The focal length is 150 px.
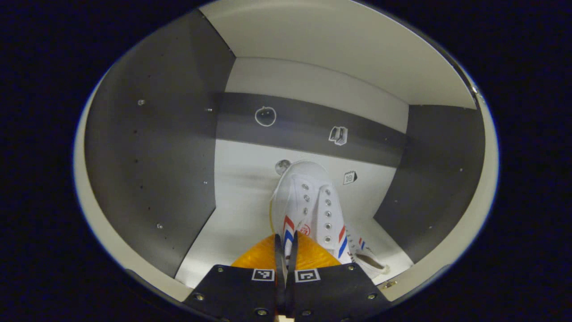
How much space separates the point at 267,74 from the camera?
186 millimetres

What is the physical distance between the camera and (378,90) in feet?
0.651

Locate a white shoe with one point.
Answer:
(313, 201)

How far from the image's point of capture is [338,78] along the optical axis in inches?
7.55

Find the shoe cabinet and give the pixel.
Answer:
(152, 156)
